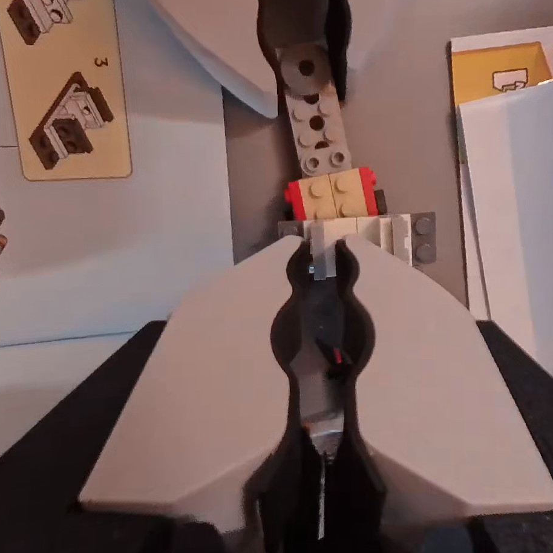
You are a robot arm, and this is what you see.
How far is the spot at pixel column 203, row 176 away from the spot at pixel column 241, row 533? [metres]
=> ~0.115 m
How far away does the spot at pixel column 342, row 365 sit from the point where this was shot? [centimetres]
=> ~16.2 cm
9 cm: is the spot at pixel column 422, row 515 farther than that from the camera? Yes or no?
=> No
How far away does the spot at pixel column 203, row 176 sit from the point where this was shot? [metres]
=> ~0.163 m
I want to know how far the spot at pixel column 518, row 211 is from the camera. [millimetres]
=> ~165 mm
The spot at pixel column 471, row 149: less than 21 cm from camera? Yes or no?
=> Yes
